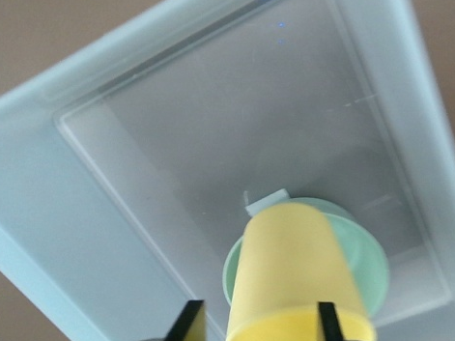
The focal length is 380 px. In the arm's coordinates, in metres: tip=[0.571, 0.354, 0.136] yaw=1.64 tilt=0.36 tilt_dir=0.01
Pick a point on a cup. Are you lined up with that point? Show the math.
Cup: pixel (285, 261)
Going straight down, the gripper lands at: (273, 179)
Offset right in the image ≈ 0.010 m
Offset up in the image ≈ -0.010 m
Image right, in the arm's axes = (cos(yaw), sin(yaw)) = (cos(1.64), sin(1.64)) = (-0.069, 0.998)
Image up, in the arm's axes = (-sin(yaw), cos(yaw)) = (-0.998, -0.069)
Move = offset right × image right + offset up × image up = 0.010 × (-0.069, 0.998) + (-0.010) × (-0.998, -0.069) = (0.009, 0.011) m
Target = tip + move = (0.571, 0.354) + (0.009, 0.011) = (0.580, 0.365) m
Distance to move = √(0.009² + 0.011²) = 0.014 m
Lined up (within 0.02 m)? 0.014 < 0.02, so yes
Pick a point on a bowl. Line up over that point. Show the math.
Bowl: pixel (371, 256)
Going straight down, the gripper lands at: (273, 179)
Offset right in the image ≈ 0.075 m
Offset up in the image ≈ -0.055 m
Image right, in the arm's axes = (cos(yaw), sin(yaw)) = (cos(1.64), sin(1.64)) = (-0.069, 0.998)
Image up, in the arm's axes = (-sin(yaw), cos(yaw)) = (-0.998, -0.069)
Move = offset right × image right + offset up × image up = 0.075 × (-0.069, 0.998) + (-0.055) × (-0.998, -0.069) = (0.050, 0.079) m
Target = tip + move = (0.571, 0.354) + (0.050, 0.079) = (0.621, 0.433) m
Distance to move = √(0.050² + 0.079²) = 0.093 m
Lined up to begin with (within 0.02 m)? 0.093 ≥ 0.02, so no
